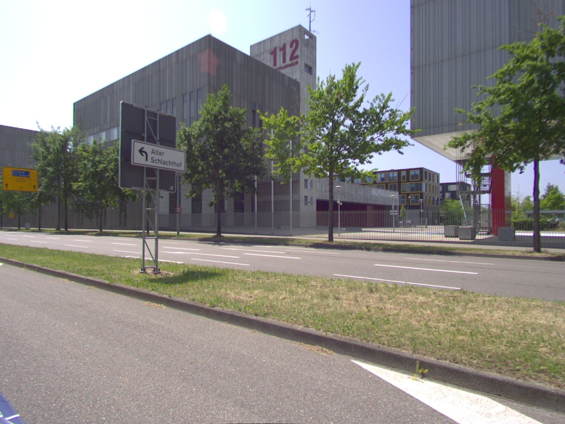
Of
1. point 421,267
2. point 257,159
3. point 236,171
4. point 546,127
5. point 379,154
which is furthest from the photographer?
point 257,159

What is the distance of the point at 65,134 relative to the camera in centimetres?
4403

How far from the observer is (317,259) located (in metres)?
13.6

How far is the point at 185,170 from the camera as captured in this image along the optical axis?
9.02 metres

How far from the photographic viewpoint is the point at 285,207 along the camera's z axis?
54.6 meters

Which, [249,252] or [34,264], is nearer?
[34,264]

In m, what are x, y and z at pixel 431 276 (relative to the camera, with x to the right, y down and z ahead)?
(3.82, 1.62, 9.30)

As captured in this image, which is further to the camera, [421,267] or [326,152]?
[326,152]

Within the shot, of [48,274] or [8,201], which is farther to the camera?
[8,201]

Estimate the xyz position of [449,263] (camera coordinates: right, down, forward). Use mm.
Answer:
(5951, 1782, 12959)

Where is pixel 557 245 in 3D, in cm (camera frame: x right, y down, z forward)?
(1533, 180, 2056)

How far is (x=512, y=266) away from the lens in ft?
38.9

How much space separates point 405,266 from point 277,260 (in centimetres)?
439

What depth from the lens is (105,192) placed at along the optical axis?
124 feet

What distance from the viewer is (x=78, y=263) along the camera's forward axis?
10.3m

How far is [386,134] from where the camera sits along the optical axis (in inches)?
820

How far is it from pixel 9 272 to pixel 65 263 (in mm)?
1403

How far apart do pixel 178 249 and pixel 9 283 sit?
1050 cm

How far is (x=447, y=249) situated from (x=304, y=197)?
35977mm

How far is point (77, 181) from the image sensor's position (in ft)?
142

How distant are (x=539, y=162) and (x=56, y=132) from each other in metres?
50.8

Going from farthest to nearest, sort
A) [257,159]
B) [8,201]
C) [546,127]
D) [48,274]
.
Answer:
[8,201]
[257,159]
[546,127]
[48,274]

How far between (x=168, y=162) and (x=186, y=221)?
33201 millimetres
